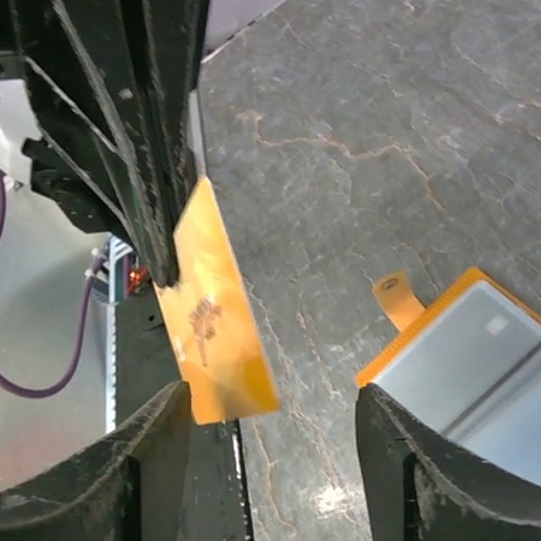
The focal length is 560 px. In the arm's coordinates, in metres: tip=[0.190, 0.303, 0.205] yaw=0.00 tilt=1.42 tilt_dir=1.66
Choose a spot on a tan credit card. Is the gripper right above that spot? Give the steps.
Tan credit card: pixel (207, 316)
Spot straight below the gripper: (271, 394)
Gap right in the image ≈ -0.007 m
Gap up in the image ≈ 0.016 m
Image right, in the arm's axes = (cos(yaw), sin(yaw)) = (cos(0.00), sin(0.00)) = (1.000, 0.000)
Image up, in the arm's axes = (-sin(yaw), cos(yaw)) = (0.000, 1.000)
Move = gap right × image right + gap up × image up = -0.007 × (1.000, 0.000) + 0.016 × (0.000, 1.000) = (-0.007, 0.016) m
New position = tip + move = (0.190, 0.303) + (-0.007, 0.016) = (0.183, 0.319) m
Distance to move = √((-0.007)² + 0.016²) = 0.017 m
Lined up (within 0.02 m)? 0.017 < 0.02, so yes
